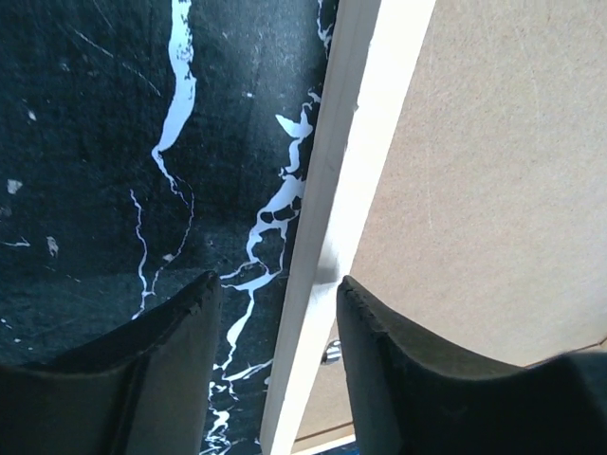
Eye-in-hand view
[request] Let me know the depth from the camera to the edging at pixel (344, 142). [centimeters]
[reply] Its depth is about 12.0 centimeters.
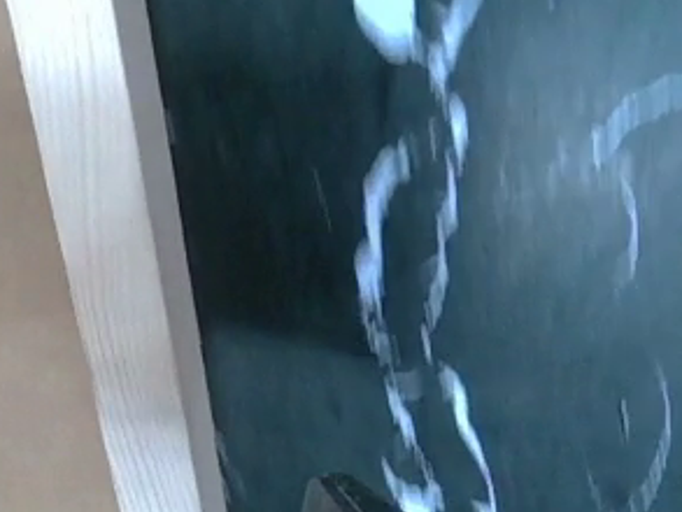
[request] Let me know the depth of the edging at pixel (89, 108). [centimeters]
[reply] Its depth is about 13.4 centimeters.
